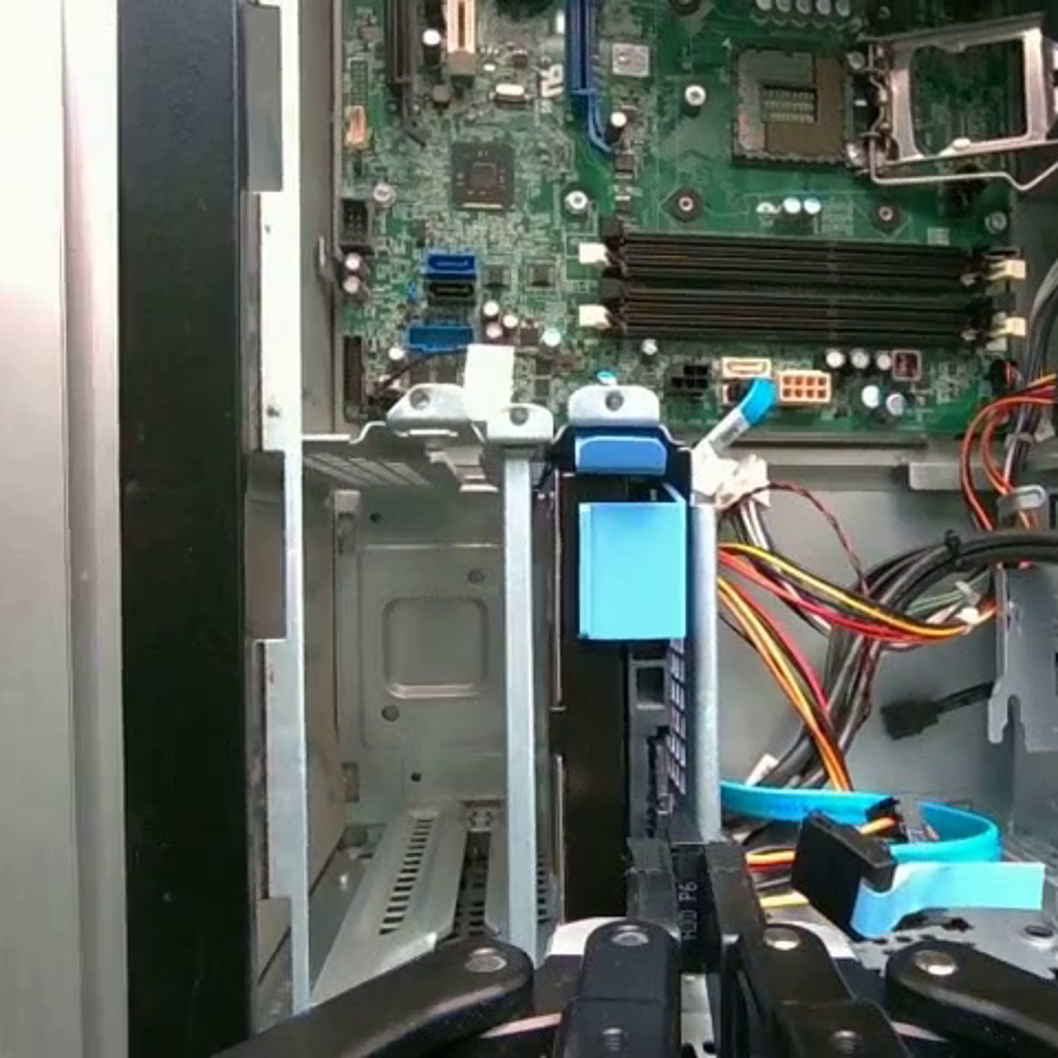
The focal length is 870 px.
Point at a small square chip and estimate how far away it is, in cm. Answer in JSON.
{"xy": [483, 166], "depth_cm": 29.9}
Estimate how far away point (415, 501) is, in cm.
31.0
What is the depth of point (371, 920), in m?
0.210
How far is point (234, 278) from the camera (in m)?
0.141
